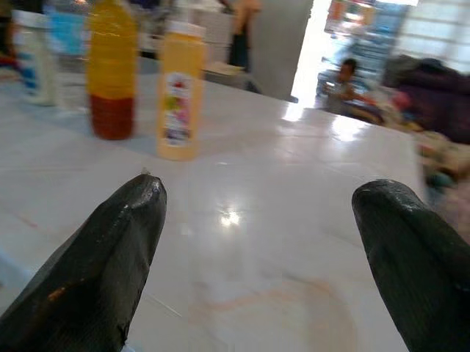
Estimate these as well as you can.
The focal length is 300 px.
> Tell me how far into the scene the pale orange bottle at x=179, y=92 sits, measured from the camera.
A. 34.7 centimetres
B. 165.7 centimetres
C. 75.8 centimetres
A.
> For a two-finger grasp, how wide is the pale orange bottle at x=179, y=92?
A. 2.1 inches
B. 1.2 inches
A.
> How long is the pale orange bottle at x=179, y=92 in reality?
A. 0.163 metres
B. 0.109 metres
A.
